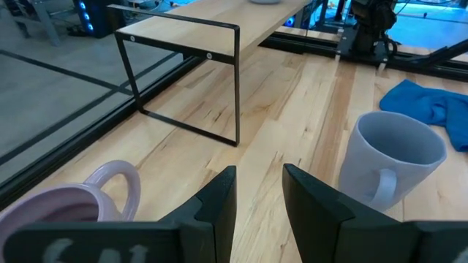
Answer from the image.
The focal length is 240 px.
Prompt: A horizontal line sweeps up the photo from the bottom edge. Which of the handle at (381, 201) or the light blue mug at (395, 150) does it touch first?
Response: The handle

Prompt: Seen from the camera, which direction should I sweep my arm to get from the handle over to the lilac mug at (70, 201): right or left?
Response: Left

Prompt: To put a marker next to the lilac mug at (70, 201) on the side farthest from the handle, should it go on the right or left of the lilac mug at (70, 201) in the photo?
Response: Left

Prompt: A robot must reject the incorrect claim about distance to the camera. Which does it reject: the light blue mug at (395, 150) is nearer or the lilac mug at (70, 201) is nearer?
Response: The light blue mug is nearer

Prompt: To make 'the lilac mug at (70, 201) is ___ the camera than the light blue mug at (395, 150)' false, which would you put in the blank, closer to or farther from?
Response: Farther from

